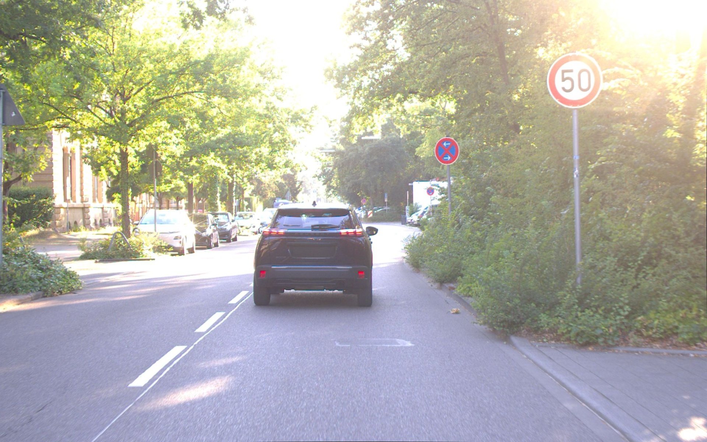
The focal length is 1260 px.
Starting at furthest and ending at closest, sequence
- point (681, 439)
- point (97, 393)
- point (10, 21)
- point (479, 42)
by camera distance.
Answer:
point (479, 42) → point (10, 21) → point (97, 393) → point (681, 439)

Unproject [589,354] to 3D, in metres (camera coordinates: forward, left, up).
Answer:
(12.31, -2.32, -1.34)

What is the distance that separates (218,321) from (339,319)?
5.25 feet

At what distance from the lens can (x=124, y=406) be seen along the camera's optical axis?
30.6 ft

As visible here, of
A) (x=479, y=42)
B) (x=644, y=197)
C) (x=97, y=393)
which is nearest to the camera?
(x=97, y=393)

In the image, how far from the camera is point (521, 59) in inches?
1266

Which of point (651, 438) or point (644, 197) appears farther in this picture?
point (644, 197)

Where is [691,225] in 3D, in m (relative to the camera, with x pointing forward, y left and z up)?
(13.23, -3.57, -0.09)

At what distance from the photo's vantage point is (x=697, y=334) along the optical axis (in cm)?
1213

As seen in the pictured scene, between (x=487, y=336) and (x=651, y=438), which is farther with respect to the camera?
(x=487, y=336)

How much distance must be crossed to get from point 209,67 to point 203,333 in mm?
24667

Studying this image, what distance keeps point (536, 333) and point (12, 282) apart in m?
10.9

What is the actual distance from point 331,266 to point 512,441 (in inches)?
384

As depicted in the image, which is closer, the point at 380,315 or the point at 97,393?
the point at 97,393

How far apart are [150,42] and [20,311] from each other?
20.2 m

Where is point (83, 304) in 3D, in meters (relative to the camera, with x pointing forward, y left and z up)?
(19.68, 4.18, -1.37)

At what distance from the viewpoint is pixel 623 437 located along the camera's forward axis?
8.31m

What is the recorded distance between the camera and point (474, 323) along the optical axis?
16.2 meters

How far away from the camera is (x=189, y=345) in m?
13.3

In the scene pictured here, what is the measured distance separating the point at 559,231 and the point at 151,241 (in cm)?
2382

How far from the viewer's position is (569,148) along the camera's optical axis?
20.7 m

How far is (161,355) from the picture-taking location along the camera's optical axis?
1240 centimetres

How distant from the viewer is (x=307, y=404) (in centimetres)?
952
